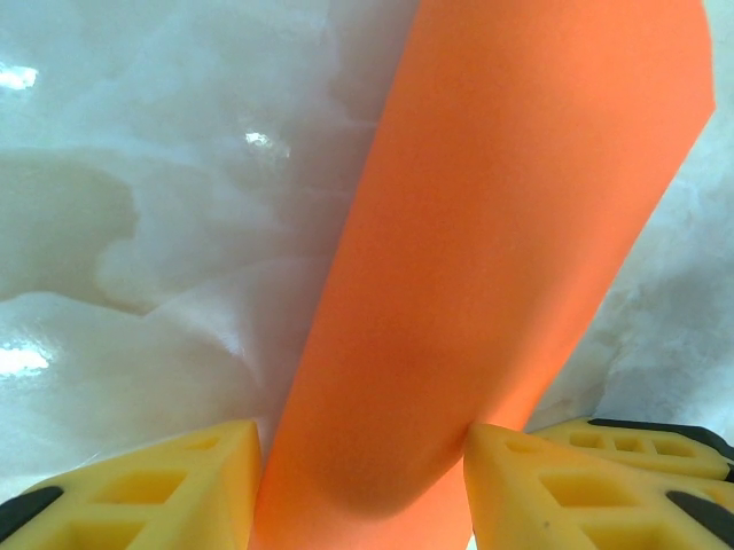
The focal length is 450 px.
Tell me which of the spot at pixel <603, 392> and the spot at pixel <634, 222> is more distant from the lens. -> the spot at pixel <603, 392>
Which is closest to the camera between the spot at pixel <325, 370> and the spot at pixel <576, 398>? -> the spot at pixel <325, 370>
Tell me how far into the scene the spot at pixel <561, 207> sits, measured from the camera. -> ~9.1cm
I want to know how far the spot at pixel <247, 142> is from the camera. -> ~7.9cm
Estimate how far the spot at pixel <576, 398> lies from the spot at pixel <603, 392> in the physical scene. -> ~1.4cm
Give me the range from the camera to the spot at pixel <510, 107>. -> ~8.0cm
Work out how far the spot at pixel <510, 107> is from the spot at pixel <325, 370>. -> ~6.1cm
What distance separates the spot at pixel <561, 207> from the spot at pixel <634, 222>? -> ~4.7cm
